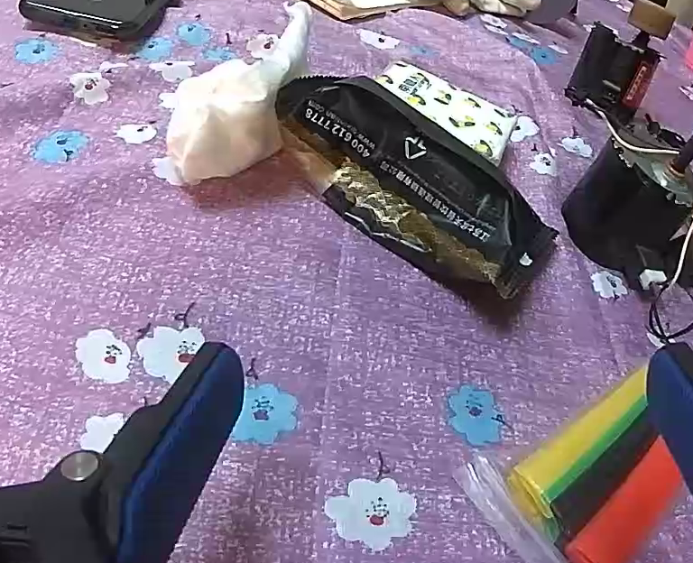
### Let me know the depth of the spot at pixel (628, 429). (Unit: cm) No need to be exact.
Approximately 17 cm.

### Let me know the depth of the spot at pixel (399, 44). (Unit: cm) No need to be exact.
Approximately 35 cm.

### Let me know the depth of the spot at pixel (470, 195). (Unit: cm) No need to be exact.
Approximately 21 cm.

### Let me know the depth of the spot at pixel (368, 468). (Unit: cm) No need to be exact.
Approximately 16 cm.

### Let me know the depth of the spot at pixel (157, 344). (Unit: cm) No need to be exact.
Approximately 17 cm.

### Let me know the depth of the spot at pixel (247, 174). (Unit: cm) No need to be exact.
Approximately 23 cm.

